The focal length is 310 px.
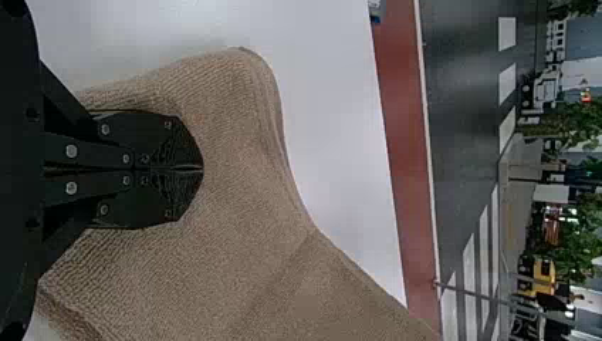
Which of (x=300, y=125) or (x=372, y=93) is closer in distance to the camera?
(x=300, y=125)

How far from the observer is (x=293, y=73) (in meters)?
0.261

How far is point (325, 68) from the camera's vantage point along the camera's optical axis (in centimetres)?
29.1

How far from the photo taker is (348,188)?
0.332 m

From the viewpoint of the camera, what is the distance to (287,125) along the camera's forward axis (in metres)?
0.260

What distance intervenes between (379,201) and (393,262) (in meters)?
0.101

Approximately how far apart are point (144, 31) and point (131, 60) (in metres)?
0.019

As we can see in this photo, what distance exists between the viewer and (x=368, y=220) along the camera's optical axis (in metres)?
0.366

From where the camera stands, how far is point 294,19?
0.257 meters

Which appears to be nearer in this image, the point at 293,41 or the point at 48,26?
the point at 48,26

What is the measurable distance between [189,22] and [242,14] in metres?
0.044

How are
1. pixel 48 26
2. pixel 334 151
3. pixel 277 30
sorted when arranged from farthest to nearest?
pixel 334 151
pixel 277 30
pixel 48 26

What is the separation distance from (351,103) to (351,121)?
0.019m

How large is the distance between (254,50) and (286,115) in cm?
5.7

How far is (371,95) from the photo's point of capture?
35.2 cm

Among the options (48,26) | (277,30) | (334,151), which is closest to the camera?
(48,26)

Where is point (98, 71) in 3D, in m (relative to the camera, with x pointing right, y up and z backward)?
(-0.105, 0.051, -0.159)

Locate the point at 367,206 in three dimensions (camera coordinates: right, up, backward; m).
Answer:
(0.077, -0.044, -0.361)

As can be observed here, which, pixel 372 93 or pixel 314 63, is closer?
pixel 314 63

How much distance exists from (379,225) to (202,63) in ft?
0.939

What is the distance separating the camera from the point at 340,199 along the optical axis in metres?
0.322

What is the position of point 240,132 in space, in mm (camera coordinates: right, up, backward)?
(-41, 25, -211)

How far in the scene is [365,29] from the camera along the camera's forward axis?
334mm
